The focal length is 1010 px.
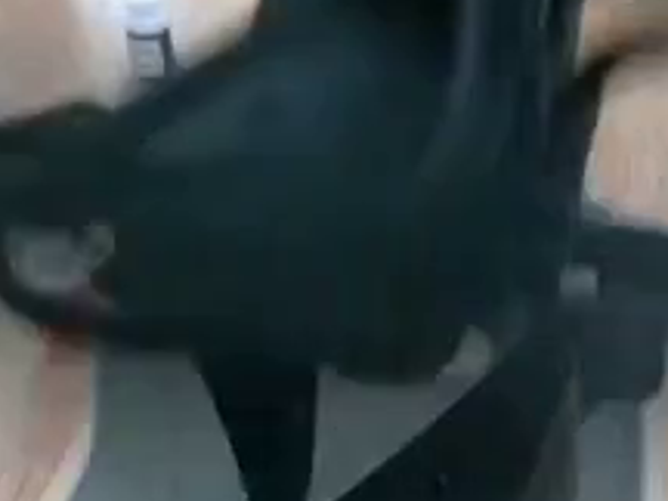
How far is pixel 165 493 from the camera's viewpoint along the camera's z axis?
32.4 cm

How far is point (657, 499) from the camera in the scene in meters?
0.303

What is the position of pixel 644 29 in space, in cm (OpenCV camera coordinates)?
(16.1, -11.6, 50.3)

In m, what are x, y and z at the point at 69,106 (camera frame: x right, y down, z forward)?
(-0.105, -0.061, 0.453)

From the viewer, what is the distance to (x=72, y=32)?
1.733 ft

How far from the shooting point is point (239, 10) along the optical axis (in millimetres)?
536

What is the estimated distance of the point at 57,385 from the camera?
0.362 metres

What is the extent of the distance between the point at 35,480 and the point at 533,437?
0.282 metres

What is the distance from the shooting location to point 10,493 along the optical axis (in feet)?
1.092

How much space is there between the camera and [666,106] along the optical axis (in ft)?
1.489

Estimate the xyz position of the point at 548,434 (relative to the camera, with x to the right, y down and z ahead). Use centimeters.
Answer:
(1.7, 1.4, 7.8)

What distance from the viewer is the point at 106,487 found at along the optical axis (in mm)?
329

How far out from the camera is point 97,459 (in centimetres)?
33.7
